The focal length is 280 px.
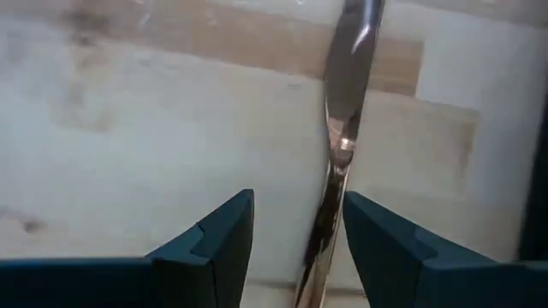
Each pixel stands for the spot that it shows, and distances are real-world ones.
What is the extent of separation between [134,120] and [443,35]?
0.159 metres

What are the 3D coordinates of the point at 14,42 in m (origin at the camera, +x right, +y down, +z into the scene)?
(-0.124, -0.054, 0.132)

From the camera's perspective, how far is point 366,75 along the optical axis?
136 millimetres

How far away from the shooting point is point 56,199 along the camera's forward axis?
0.135m

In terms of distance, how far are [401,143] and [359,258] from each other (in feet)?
0.237

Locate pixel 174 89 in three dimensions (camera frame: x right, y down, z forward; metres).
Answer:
(-0.048, -0.032, 0.135)

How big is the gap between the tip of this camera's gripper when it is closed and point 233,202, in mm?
30

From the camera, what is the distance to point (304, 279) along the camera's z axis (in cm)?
13.8

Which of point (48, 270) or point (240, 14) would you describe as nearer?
point (48, 270)

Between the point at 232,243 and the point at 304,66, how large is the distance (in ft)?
0.318

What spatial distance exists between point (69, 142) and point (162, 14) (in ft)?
0.253

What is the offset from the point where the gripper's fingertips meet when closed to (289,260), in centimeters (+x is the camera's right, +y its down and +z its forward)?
(-0.2, 3.4, 2.9)

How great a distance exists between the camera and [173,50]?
13.4cm

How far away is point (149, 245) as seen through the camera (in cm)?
13.6

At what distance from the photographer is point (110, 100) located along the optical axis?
0.134 meters

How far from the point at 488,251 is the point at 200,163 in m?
0.152

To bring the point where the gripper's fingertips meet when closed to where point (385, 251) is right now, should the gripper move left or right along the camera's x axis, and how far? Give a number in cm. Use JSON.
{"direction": "right", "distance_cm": 1.9}

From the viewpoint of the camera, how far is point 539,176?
0.135 metres

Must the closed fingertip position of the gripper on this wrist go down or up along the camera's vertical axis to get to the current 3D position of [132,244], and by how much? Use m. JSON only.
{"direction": "down", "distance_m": 0.026}

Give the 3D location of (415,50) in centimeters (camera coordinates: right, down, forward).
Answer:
(7.1, -5.2, 13.7)

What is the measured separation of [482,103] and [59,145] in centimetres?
21.1

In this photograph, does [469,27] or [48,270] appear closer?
[48,270]

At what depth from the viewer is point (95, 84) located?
134 mm

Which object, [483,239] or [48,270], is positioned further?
[483,239]

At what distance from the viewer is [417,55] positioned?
0.137 m
